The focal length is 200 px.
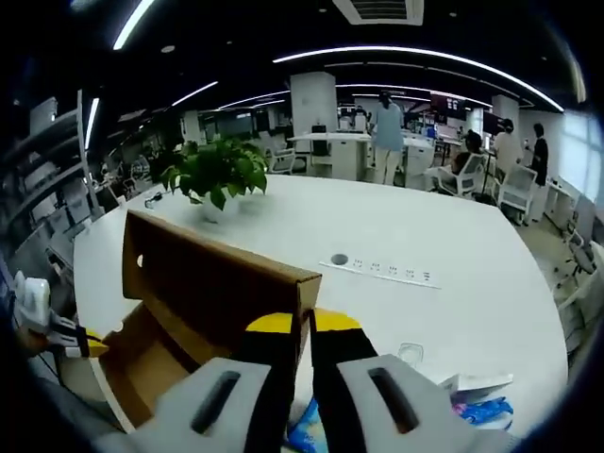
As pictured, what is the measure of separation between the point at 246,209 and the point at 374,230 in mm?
472

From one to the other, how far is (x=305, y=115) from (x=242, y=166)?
17.091 feet

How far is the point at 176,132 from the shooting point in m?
4.582

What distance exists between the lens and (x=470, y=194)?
71.72 inches

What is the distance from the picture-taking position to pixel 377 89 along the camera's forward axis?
4606 millimetres

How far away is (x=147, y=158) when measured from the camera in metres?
4.241

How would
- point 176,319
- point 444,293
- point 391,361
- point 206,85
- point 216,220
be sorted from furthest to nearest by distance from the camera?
point 206,85 > point 216,220 > point 444,293 > point 176,319 > point 391,361

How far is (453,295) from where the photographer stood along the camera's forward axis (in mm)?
312

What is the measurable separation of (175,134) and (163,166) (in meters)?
3.113

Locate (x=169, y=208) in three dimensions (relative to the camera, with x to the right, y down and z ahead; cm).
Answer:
(-68.2, -7.6, 84.9)

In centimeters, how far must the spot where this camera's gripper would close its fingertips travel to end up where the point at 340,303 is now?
25.1

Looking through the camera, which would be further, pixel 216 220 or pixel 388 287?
pixel 216 220

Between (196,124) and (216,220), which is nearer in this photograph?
(216,220)

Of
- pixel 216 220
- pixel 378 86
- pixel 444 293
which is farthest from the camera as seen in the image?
pixel 378 86

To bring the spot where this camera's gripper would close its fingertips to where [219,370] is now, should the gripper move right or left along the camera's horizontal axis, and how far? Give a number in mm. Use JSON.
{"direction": "left", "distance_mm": 40}

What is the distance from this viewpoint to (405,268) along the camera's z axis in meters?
0.409

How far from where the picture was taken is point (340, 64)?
12.650 ft

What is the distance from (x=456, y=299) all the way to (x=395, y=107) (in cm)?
249.0

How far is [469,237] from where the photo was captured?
0.471 m

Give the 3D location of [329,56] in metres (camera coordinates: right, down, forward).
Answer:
(0.626, -3.948, 3.454)

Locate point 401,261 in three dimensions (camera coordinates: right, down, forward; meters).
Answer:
(0.236, 0.094, 0.431)

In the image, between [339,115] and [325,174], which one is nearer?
[325,174]

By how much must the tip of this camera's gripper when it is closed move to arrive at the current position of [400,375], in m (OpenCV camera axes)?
(0.020, -0.007, -0.084)

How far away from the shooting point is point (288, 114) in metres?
5.218

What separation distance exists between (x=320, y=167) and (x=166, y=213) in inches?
150.43

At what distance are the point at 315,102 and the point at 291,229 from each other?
208.90 inches

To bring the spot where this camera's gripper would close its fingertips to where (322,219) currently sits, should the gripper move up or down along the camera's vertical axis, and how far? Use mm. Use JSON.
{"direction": "up", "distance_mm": 67}
